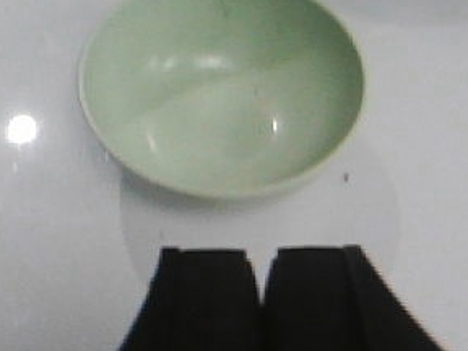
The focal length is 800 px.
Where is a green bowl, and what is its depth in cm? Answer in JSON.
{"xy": [221, 82], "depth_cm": 44.4}
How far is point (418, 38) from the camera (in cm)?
47.0
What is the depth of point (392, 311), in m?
0.097
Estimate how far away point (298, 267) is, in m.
0.110
